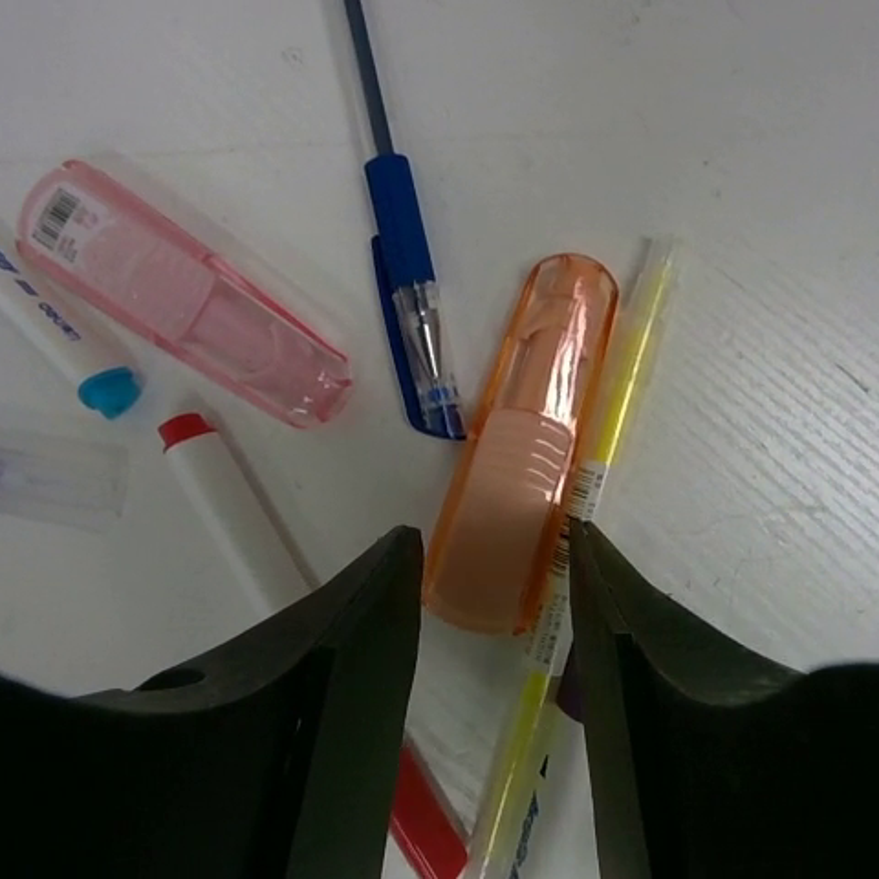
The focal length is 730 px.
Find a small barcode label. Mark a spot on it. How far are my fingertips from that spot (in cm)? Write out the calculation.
Where the fingertips would meet: pixel (494, 538), depth ≈ 14.9 cm
Small barcode label: pixel (54, 218), depth ≈ 16.0 cm
Ahead = object depth - fingertip depth = 16.0 - 14.9 = 1.1 cm
Right of the fingertips ≈ -9.9 cm
Down from the fingertips ≈ -7.0 cm
Straight-line distance = sqrt(ahead^2 + right^2 + down^2) = sqrt(1.1^2 + (-9.9)^2 + (-7.0)^2) = 12.2 cm
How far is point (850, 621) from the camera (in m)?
0.16
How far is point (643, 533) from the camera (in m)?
0.17
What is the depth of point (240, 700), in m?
0.06
